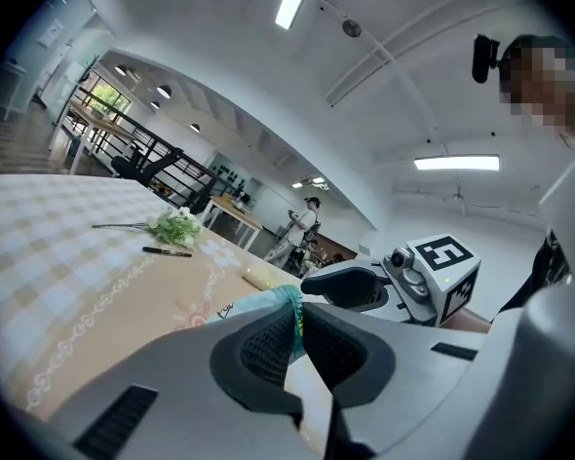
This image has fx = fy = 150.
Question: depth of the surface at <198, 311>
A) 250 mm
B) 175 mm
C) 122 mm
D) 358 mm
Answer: A) 250 mm

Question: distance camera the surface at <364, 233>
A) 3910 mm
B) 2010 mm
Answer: A) 3910 mm

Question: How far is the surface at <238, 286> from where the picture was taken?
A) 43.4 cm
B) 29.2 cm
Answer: A) 43.4 cm

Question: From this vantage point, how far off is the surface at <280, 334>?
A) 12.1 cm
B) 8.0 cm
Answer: B) 8.0 cm

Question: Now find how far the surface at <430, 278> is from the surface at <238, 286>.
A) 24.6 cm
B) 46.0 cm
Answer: B) 46.0 cm

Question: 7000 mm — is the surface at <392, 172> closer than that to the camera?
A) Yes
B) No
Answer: A) Yes

